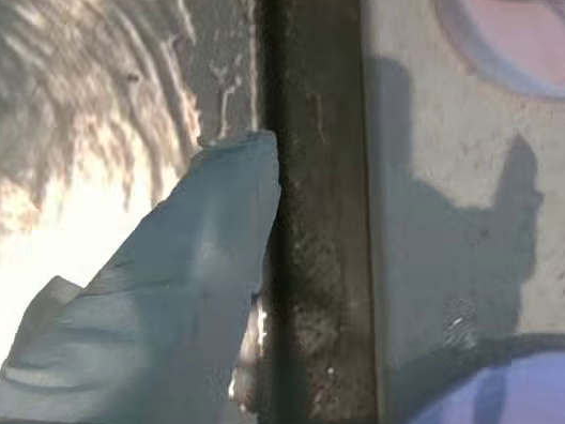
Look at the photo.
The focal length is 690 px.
Operator: How far is the spot at (438, 32) from where the picture was taken?
Robot: 12.8 inches
Operator: Is the spot at (245, 60) more distant from the camera than 34 inches?
Robot: No
Operator: How far into the scene is the spot at (382, 413), counting from the camera?
Robot: 11.6 inches
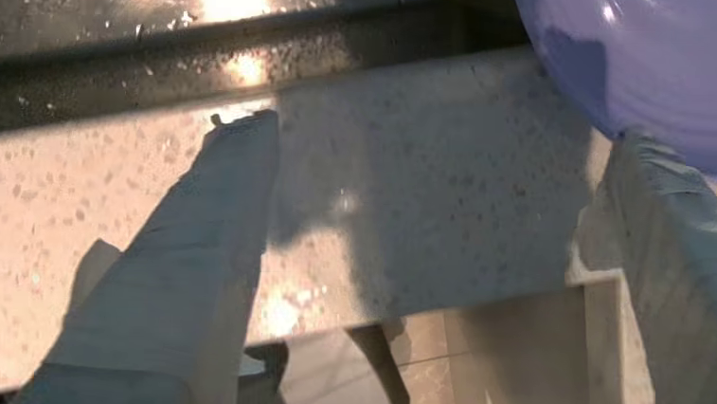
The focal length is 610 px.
Operator: How far is the spot at (309, 156) from where the picture was taken?
Robot: 9.5 inches
Operator: Is the spot at (73, 170) more distant from the camera than 4 inches?
Robot: Yes
Operator: How far into the scene is the spot at (511, 190), counting from the camera?
Robot: 9.8 inches
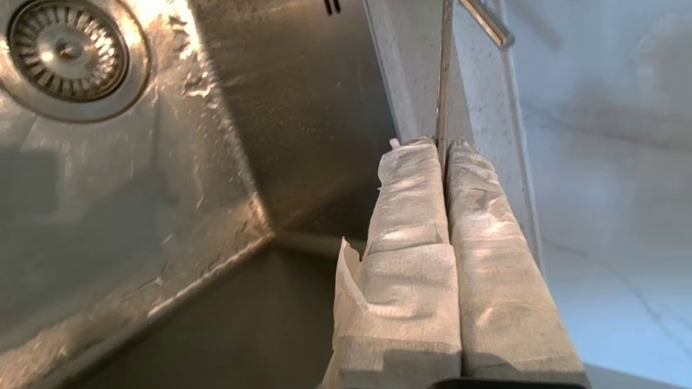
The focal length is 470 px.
Operator: How far is the spot at (314, 144) from where the picture was taken?
Robot: 17.4 inches
Operator: Is the spot at (200, 158) more distant from the camera than 30 inches?
Robot: No
Operator: How far into the scene is the spot at (585, 99), counting from the camera?
Robot: 14.1 inches
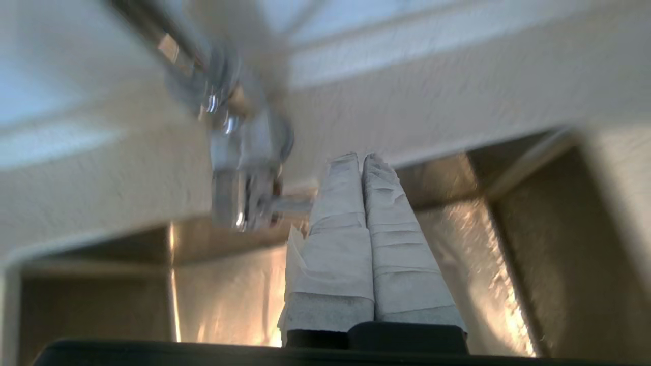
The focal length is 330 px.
Operator: How far is the spot at (219, 195) from where the picture was taken?
Robot: 8.0 inches
Operator: Is the spot at (370, 138) more distant from the camera than 20 inches?
Robot: No
Operator: How far into the scene is the spot at (607, 34), counting from the camera?
Robot: 10.7 inches
